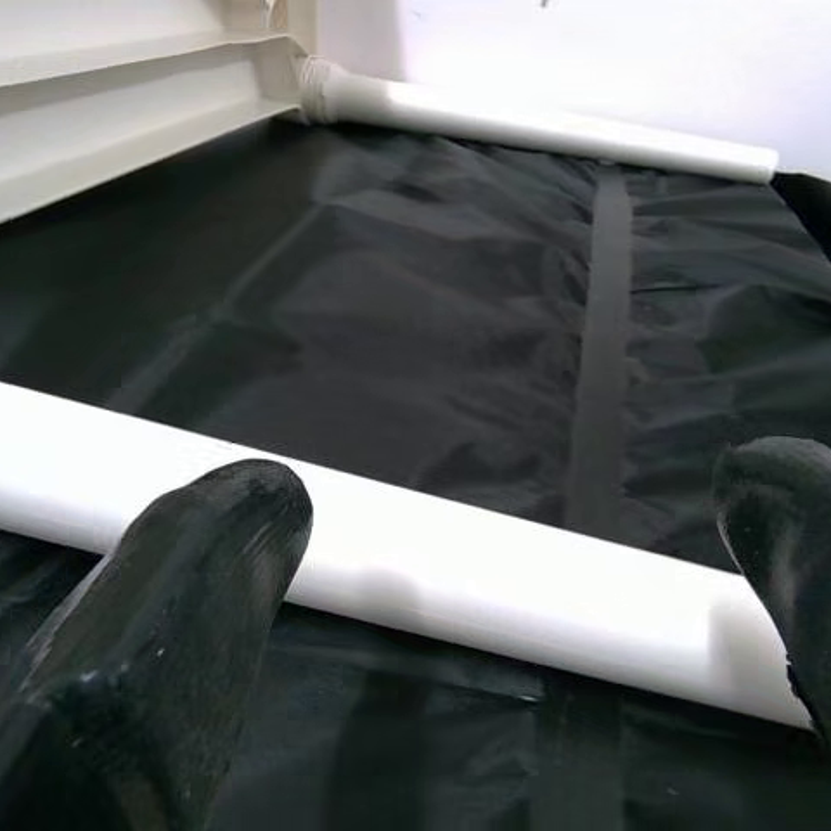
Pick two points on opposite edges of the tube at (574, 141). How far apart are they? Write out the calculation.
Actual size ≈ 31.7 cm
Endpoints: (299, 86), (769, 181)
Size in the image = √((769 - 299)² + (181 - 86)²) = 480 px
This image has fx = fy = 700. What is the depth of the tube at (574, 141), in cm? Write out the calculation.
Depth = focal length × actual size / size in the image = 700 × 31.7 / 480 = 46.2 cm
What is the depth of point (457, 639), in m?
0.150
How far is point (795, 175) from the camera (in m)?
0.475
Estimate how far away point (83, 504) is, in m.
0.147
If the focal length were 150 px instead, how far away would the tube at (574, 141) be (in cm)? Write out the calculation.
Depth = focal length × actual size / size in the image = 150 × 31.7 / 480 = 9.9 cm
